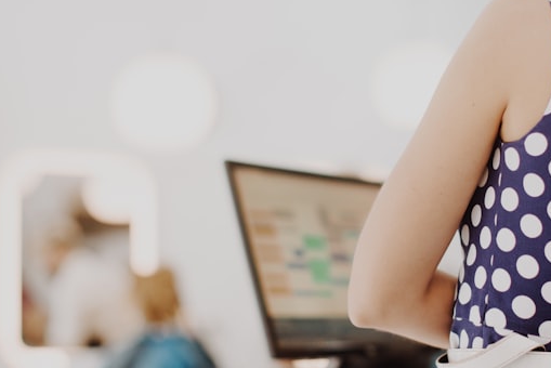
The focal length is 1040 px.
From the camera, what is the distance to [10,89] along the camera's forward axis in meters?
5.00

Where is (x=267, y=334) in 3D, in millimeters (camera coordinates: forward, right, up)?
(1758, -12, -254)

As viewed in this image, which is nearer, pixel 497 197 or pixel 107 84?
pixel 497 197

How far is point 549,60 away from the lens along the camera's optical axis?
91 centimetres

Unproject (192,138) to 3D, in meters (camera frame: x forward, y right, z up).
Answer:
(5.42, -0.42, 0.24)

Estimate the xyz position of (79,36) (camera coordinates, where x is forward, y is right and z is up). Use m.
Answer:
(5.19, -0.94, 0.72)

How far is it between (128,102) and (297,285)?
3.56 meters

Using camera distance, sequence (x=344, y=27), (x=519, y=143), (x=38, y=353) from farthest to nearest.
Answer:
(x=344, y=27)
(x=38, y=353)
(x=519, y=143)

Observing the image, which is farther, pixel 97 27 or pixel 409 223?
pixel 97 27

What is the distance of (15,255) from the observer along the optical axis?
492 centimetres

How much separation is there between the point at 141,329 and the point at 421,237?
4.24 m

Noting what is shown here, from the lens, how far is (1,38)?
5002 millimetres

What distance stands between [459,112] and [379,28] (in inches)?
202

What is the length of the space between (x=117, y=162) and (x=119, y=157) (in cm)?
3

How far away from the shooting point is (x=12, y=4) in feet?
16.5

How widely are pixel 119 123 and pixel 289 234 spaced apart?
3487 mm

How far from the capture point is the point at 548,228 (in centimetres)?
91

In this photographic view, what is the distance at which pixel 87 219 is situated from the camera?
16.7 feet

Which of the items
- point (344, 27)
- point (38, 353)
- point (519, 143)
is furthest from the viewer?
point (344, 27)

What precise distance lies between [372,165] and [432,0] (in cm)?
108

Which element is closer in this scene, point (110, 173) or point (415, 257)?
point (415, 257)

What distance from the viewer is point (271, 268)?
1811 millimetres

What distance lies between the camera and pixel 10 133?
4.98m
